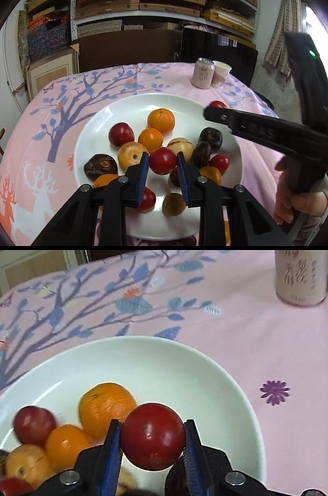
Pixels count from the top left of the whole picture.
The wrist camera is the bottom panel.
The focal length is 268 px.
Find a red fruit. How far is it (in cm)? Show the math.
Location: (154, 436)
Edge pixels: (121, 436), (185, 436)
Apparent size = 185 - 121 = 64 px
True size ≈ 2.7 cm
Depth = focal length * true size / apparent size = 268 * 2.7 / 64 = 11.3 cm
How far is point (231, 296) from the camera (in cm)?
31.9
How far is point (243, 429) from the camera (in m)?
0.163
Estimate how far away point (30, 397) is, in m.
0.254
